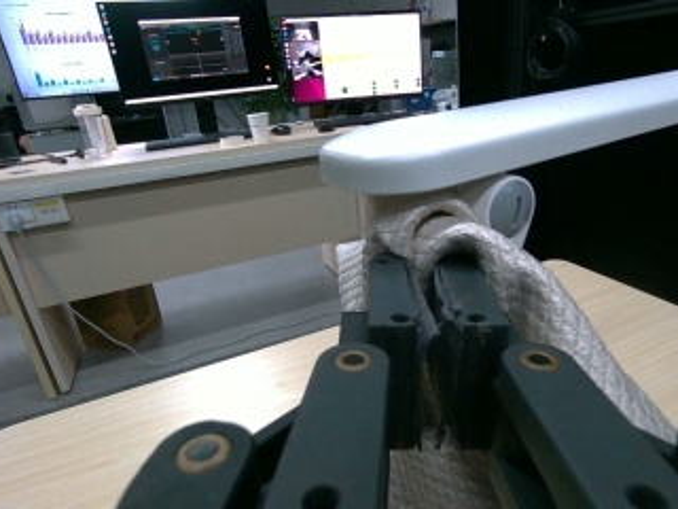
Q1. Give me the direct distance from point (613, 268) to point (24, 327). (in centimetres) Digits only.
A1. 185.6

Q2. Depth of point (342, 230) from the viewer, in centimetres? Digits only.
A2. 185.8

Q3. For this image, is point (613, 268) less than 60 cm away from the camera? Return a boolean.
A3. false

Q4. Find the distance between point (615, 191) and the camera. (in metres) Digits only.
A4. 1.267

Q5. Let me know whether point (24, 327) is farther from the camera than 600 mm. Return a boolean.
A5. true

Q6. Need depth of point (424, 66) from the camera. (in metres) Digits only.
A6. 2.032

